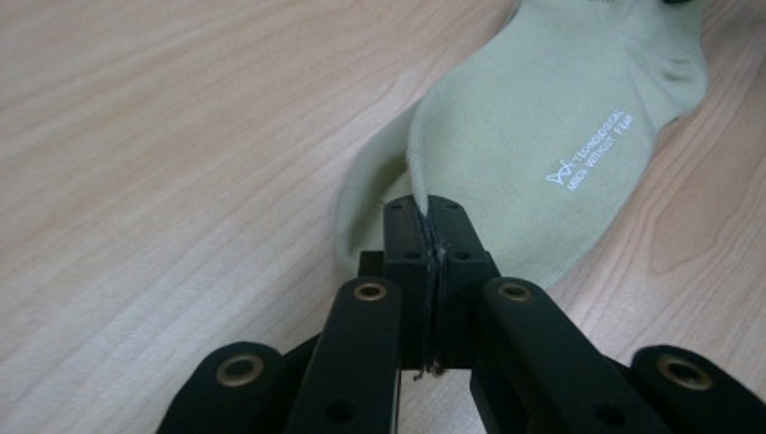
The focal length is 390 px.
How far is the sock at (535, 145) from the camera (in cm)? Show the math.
Real span: about 7.9 cm
Endpoints: (462, 65), (608, 225)
Span in the image = sqrt((608 - 462)^2 + (225 - 65)^2) = 217 px
Distance = focal length * real span / span in the image = 390 * 7.9 / 217 = 14.2 cm
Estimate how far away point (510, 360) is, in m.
0.062
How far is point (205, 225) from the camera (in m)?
0.141
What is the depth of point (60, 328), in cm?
12.3
